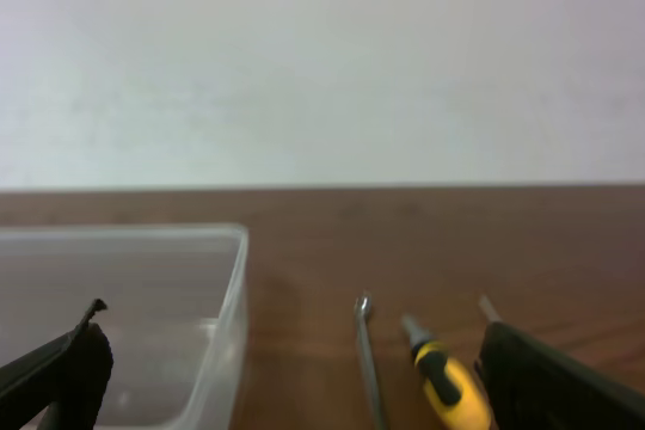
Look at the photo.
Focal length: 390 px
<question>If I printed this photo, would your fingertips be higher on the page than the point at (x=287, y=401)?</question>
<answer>yes</answer>
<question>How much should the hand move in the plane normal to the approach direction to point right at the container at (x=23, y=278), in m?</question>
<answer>left: 0.244 m, down: 0.127 m</answer>
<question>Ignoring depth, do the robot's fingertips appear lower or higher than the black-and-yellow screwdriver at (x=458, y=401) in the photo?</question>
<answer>higher</answer>
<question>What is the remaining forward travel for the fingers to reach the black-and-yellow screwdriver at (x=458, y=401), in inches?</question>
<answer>4.0 in</answer>
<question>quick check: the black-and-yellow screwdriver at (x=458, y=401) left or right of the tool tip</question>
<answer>right</answer>
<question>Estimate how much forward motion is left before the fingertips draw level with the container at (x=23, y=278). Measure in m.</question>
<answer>0.218 m</answer>
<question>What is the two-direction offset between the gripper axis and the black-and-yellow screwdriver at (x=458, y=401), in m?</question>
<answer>right: 0.105 m, down: 0.140 m</answer>
